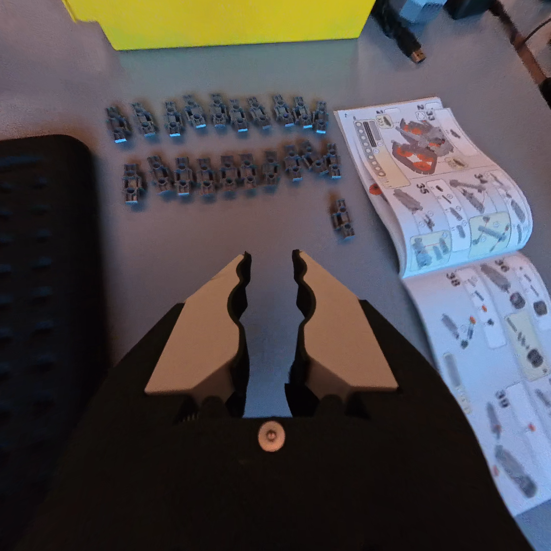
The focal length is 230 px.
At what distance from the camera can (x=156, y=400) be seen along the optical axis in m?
0.06

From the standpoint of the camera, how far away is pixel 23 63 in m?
0.21

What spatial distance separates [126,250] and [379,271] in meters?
0.21

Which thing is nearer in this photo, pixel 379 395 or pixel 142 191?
pixel 379 395

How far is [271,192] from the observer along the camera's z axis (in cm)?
21.1

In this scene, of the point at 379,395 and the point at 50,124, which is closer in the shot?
the point at 379,395

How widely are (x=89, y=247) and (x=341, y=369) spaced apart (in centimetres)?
19.3

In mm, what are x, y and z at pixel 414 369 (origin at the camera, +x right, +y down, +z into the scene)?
(41, 28, 68)

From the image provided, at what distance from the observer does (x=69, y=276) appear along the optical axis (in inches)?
6.20

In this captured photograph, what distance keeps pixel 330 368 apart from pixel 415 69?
361 mm

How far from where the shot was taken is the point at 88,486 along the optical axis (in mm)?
46

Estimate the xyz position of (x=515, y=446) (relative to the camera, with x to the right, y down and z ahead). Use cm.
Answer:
(18.3, 13.1, 17.6)

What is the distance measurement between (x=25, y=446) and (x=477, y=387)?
307 millimetres

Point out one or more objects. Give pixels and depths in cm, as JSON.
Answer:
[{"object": "curled instruction booklet", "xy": [447, 190], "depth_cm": 20.5}]

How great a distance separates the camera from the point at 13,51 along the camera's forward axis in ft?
0.71

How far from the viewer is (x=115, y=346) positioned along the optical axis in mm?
167

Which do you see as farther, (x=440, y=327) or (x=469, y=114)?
(x=469, y=114)

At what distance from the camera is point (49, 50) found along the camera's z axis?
0.22 meters
